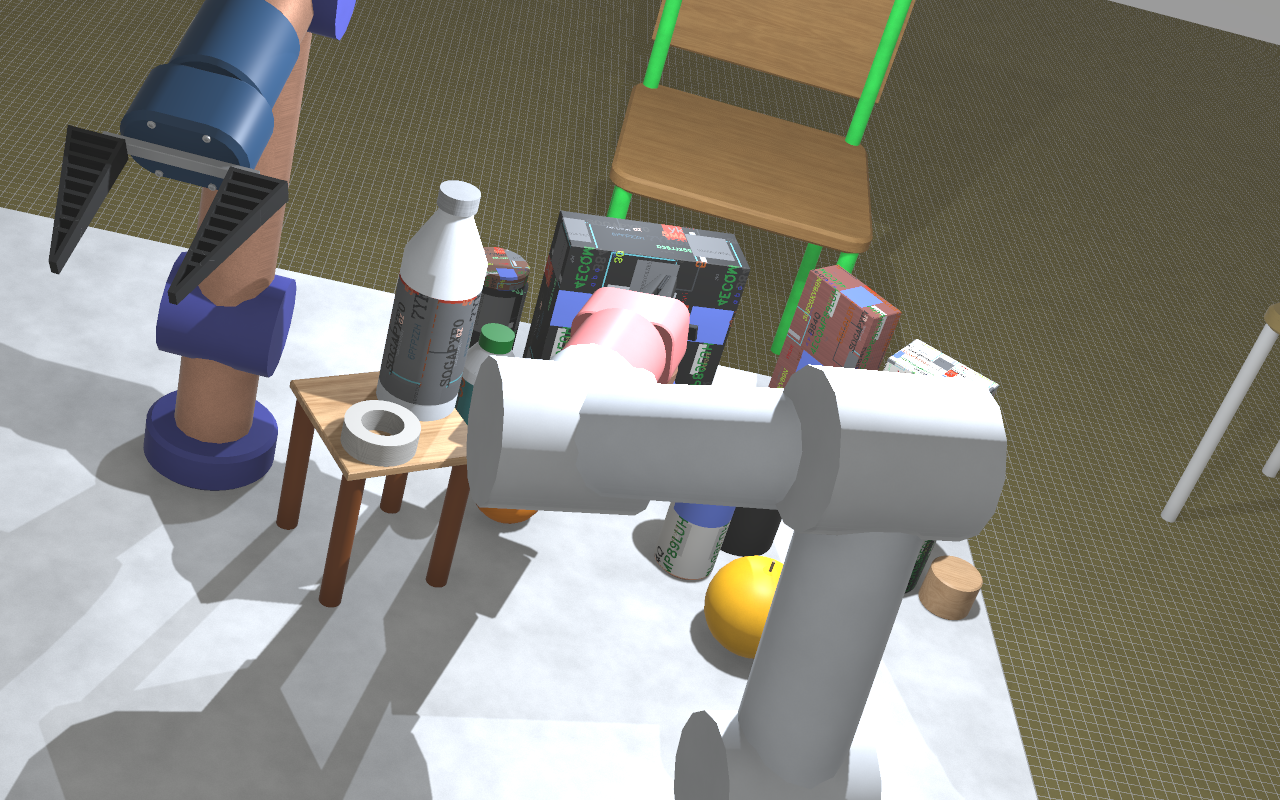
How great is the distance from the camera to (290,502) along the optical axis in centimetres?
127.2

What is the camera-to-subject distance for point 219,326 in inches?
48.33

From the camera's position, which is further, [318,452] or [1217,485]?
[1217,485]

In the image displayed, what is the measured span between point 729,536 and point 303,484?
37.4 centimetres

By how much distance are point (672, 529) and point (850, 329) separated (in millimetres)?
273

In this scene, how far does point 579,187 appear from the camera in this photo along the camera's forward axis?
3516 millimetres

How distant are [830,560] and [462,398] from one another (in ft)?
1.899

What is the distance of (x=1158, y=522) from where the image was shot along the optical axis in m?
2.979

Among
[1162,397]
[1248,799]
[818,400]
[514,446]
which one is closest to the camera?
[818,400]

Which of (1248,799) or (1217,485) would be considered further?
(1217,485)

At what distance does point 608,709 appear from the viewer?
1.212m

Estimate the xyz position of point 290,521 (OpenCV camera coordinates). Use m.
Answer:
(-0.281, 0.098, 1.283)

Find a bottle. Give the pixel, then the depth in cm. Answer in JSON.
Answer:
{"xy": [435, 307], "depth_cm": 116.4}

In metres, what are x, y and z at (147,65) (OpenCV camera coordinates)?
(-1.070, -0.726, 3.469)

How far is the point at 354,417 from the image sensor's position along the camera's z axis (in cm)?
117.1

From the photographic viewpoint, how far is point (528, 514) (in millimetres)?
1345

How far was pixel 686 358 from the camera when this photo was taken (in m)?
1.453

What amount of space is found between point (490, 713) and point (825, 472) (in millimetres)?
417
